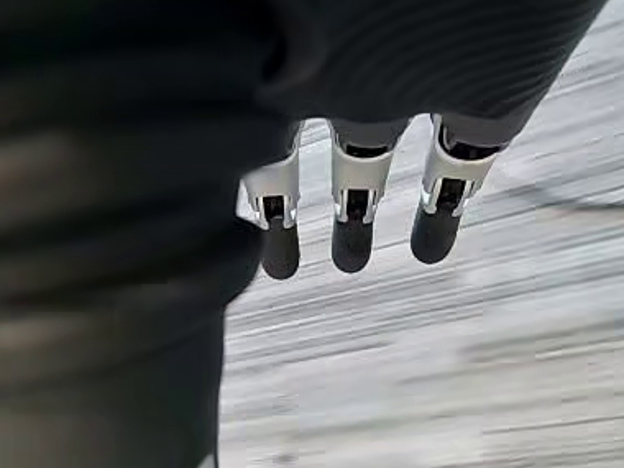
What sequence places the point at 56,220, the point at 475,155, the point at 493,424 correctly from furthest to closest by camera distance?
1. the point at 493,424
2. the point at 475,155
3. the point at 56,220

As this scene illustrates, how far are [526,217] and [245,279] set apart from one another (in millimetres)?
565

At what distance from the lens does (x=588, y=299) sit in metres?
0.518

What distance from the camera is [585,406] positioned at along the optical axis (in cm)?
48.2

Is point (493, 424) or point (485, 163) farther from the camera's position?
point (493, 424)

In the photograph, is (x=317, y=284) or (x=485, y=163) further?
(x=317, y=284)

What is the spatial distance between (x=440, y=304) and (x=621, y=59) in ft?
1.122

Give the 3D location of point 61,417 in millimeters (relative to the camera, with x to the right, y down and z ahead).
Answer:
(-27, 20, 51)

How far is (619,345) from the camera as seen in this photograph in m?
0.492

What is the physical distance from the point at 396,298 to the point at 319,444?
19.8cm

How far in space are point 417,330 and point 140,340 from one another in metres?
0.546

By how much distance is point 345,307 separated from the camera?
612mm

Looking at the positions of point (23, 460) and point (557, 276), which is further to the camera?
point (557, 276)

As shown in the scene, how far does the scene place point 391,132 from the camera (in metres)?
0.132

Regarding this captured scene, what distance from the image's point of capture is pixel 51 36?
0.141 ft

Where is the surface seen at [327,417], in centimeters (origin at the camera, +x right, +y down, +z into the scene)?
(1.9, 22.1, 57.3)

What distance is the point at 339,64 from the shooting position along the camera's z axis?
77 millimetres

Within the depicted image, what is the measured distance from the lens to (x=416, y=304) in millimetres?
582

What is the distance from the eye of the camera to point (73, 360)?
51mm

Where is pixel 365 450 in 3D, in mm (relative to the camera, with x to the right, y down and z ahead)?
(61, 249, 544)

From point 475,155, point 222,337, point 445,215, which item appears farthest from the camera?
point 445,215

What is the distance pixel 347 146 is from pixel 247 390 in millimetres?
538

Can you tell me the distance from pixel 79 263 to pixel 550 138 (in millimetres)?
630
